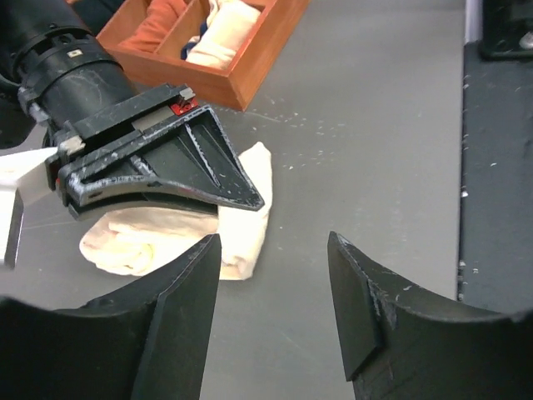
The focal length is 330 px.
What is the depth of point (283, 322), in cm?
23.6
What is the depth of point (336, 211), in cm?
26.1
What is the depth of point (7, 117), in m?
0.221
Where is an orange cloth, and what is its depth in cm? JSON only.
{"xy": [163, 12], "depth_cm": 32.9}
